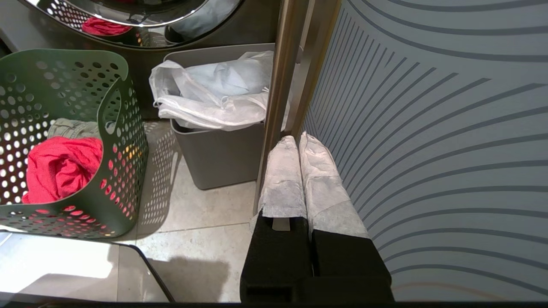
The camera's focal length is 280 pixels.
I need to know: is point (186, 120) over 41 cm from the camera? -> Yes
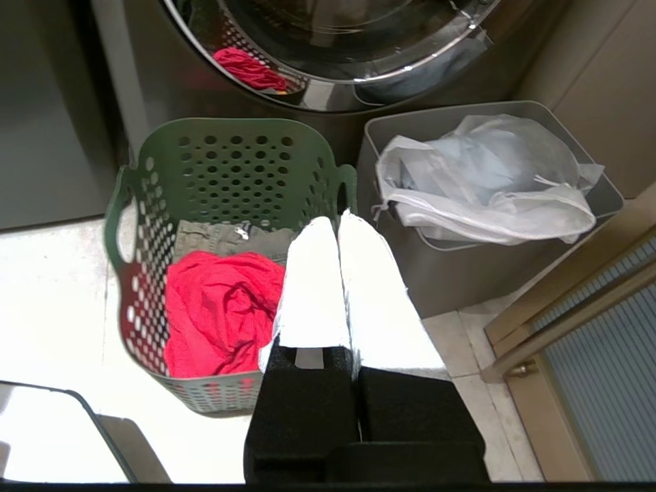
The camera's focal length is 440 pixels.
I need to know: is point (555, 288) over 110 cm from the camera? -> No
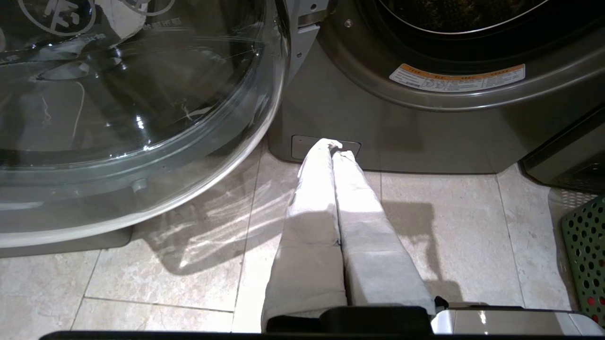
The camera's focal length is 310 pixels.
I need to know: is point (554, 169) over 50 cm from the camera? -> Yes
